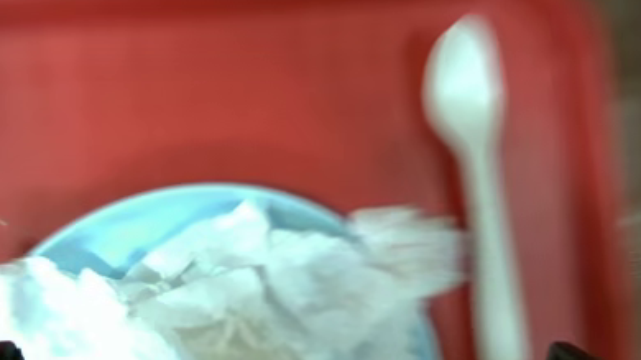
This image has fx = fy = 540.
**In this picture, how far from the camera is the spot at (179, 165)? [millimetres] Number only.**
207

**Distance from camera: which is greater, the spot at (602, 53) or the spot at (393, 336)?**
spot at (602, 53)

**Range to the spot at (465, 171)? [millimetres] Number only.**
243

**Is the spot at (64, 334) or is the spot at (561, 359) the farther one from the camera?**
spot at (64, 334)

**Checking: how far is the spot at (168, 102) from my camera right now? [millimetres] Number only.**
205

